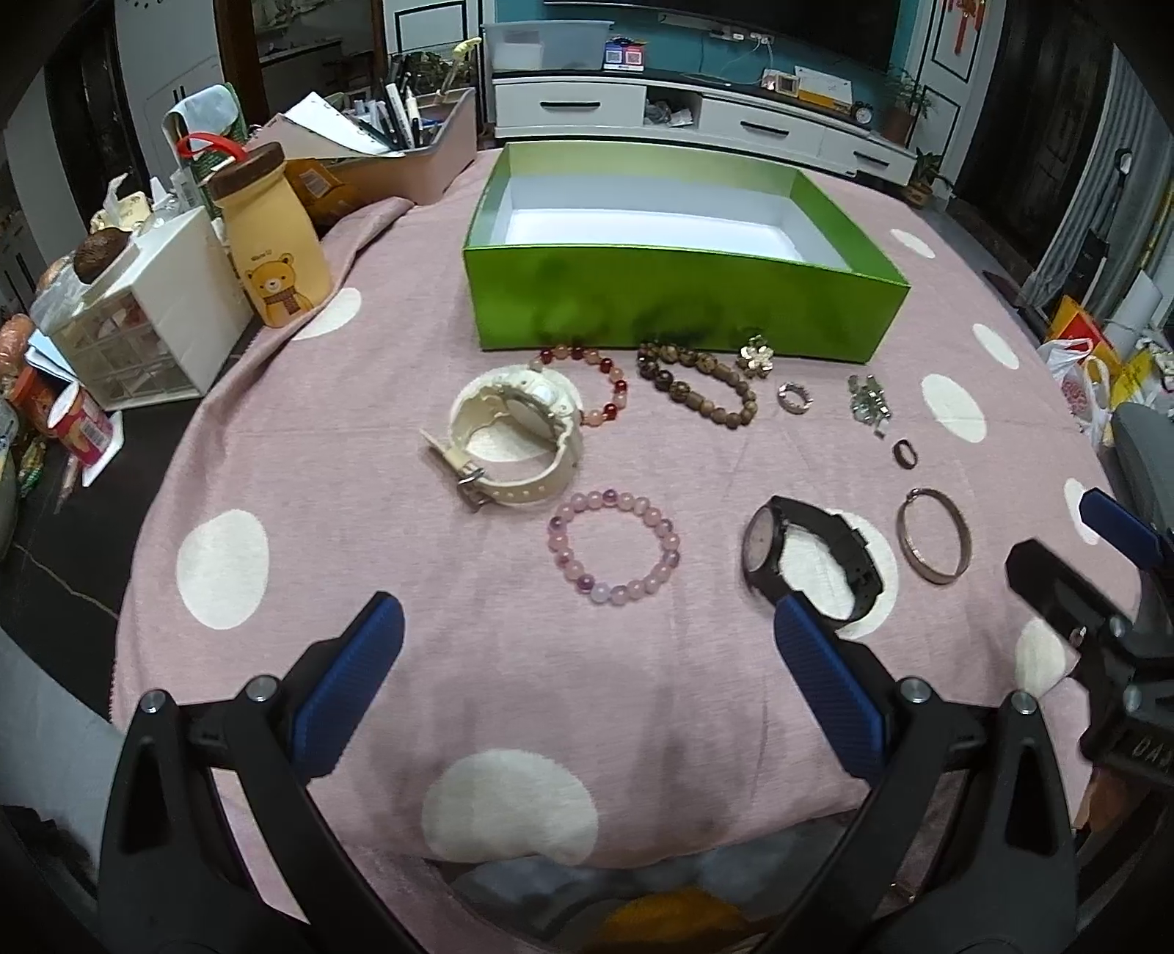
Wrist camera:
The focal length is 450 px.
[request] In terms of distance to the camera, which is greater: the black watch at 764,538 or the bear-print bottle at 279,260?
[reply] The bear-print bottle
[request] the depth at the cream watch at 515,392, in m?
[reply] 0.209 meters
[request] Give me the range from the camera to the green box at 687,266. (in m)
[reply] 0.222 meters
